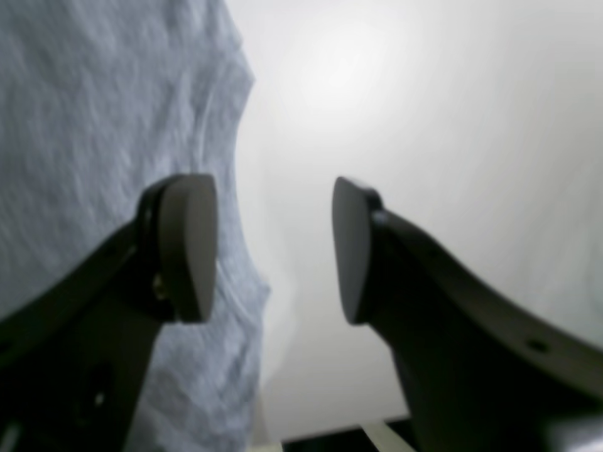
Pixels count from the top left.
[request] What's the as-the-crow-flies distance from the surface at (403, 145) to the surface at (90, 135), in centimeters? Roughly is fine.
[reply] Around 22 cm
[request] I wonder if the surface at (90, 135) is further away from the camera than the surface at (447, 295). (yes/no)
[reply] Yes
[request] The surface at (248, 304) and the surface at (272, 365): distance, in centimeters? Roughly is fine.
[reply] Around 5 cm
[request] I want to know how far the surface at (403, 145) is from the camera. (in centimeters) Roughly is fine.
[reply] Around 27 cm
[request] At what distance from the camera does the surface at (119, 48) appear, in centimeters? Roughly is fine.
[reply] Around 20 cm
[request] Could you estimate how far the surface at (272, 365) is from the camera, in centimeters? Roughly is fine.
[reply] Around 24 cm
